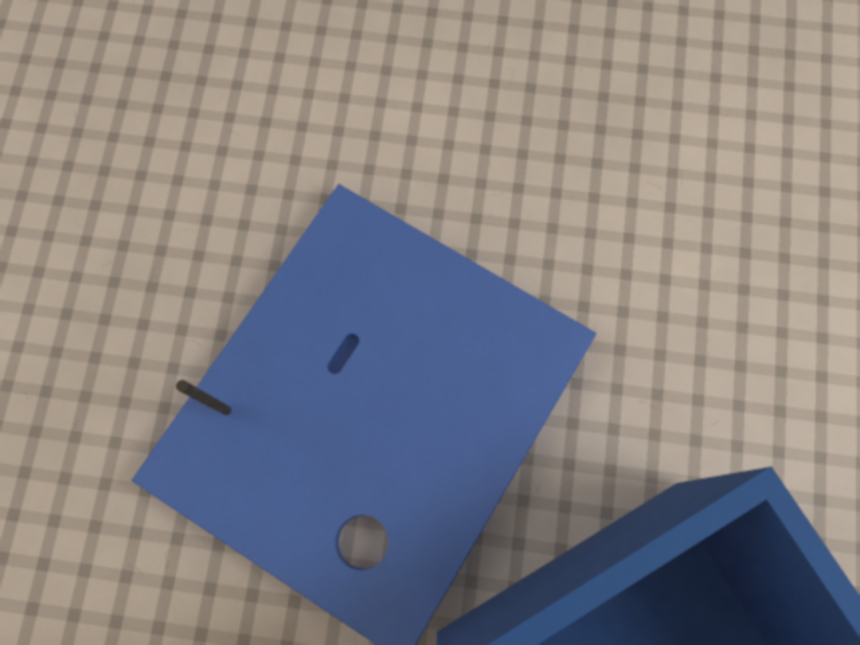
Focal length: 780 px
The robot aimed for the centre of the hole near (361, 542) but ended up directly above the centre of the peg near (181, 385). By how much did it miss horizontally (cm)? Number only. 7.6
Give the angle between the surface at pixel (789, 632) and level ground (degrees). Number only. 90
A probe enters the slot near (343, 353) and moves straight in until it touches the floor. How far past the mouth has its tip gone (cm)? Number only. 0.7
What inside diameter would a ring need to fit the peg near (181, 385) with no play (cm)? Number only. 0.4
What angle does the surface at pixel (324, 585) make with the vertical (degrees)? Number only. 90
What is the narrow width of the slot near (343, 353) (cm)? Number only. 0.6
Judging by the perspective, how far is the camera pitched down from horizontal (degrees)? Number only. 76
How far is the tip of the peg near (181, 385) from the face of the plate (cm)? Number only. 5.8
